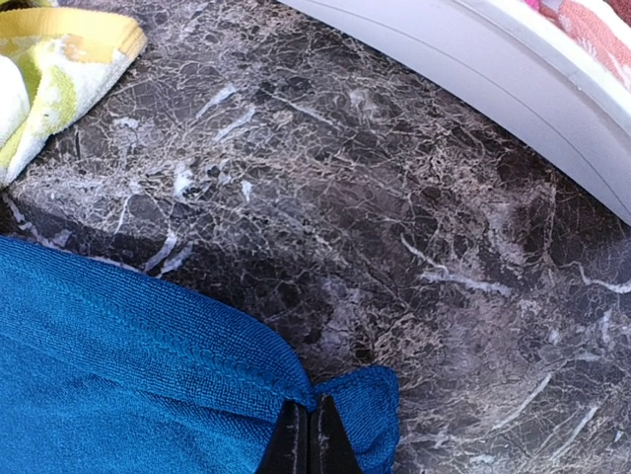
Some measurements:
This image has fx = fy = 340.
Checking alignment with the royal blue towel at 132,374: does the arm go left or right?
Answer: Left.
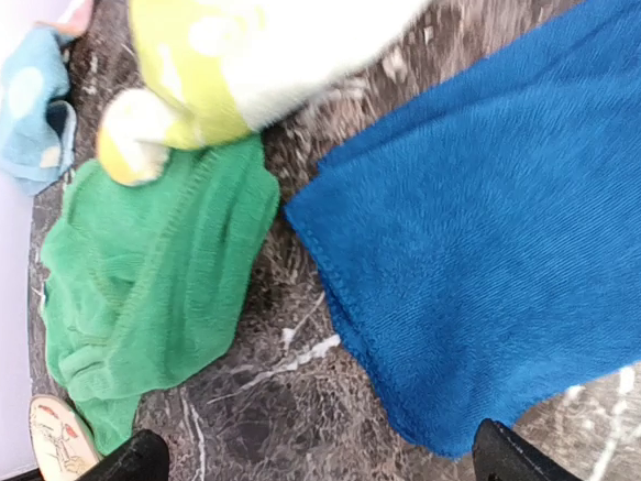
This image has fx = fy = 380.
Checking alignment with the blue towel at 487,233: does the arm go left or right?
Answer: Right.
